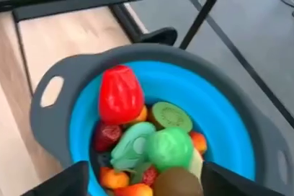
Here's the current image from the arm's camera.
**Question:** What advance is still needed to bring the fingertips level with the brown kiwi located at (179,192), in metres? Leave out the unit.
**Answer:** 0.079

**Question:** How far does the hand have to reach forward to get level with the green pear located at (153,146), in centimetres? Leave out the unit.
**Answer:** 11.8

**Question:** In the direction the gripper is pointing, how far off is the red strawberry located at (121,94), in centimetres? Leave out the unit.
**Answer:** 12.8

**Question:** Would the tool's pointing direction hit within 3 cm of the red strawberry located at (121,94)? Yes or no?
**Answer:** yes

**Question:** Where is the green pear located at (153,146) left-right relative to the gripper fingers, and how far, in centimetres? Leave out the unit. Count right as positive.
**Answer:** +1.9

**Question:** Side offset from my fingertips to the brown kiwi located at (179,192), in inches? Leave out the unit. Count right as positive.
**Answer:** +1.5

